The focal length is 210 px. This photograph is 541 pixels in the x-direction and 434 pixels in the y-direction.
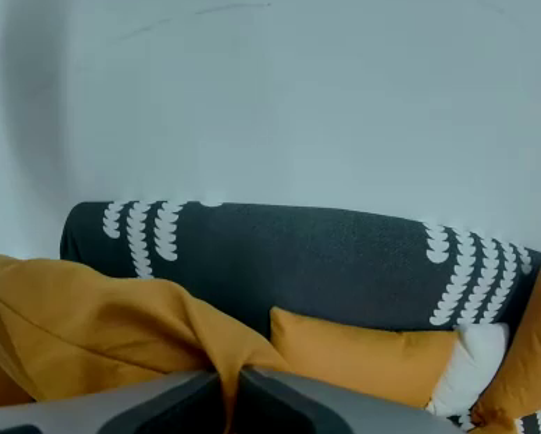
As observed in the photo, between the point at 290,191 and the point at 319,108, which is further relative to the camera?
the point at 290,191

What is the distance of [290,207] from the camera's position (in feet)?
1.173

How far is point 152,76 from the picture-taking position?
0.273 metres

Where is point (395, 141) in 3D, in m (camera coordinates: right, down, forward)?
(0.183, -0.114, 0.297)

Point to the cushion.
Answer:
(75, 313)

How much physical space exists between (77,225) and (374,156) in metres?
0.603

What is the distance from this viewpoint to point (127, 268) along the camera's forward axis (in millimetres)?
365

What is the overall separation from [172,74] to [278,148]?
7.66 inches

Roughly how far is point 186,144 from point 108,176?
0.198 m

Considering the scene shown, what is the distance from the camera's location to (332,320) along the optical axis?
33.1 cm

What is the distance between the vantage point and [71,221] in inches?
14.54

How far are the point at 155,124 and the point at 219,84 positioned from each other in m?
0.124

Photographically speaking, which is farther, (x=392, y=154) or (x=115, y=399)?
(x=392, y=154)

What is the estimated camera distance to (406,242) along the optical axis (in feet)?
1.066

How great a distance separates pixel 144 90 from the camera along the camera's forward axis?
284 mm

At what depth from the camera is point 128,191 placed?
373 mm

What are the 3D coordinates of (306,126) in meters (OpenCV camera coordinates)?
(0.052, -0.130, 0.303)
